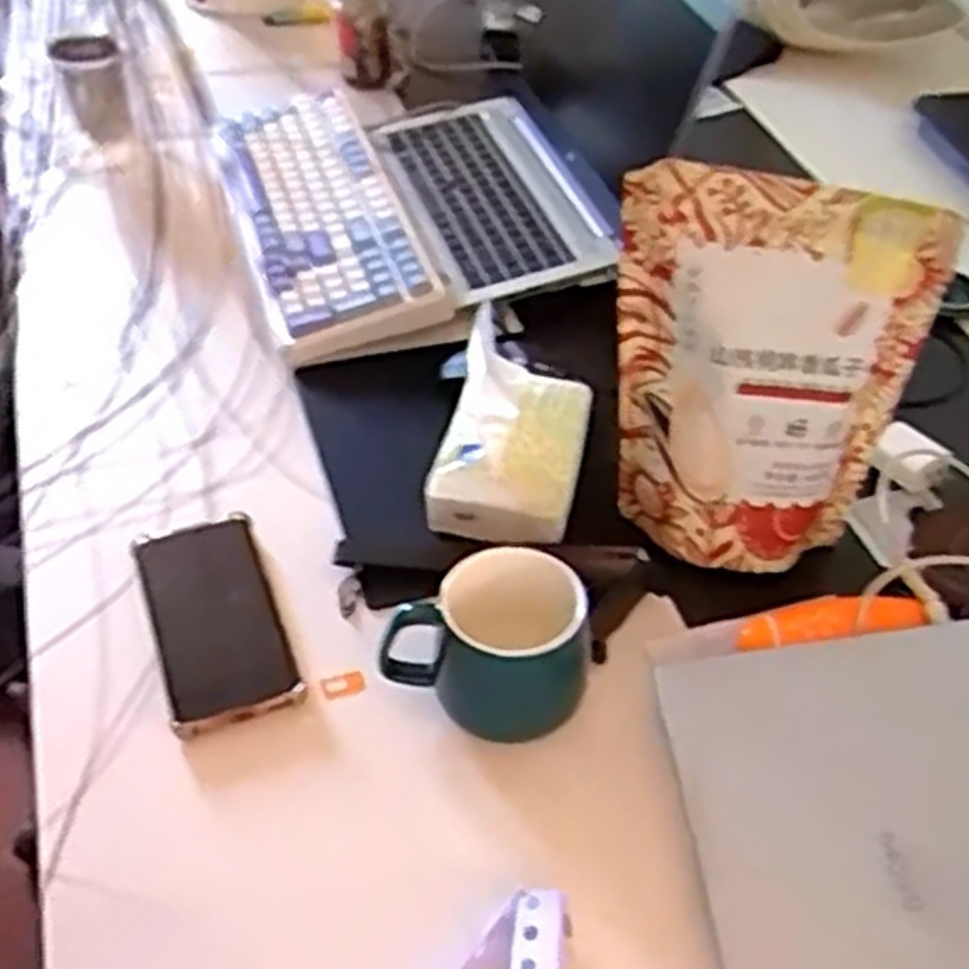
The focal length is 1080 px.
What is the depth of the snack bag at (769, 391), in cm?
69.6
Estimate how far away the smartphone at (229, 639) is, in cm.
69.0
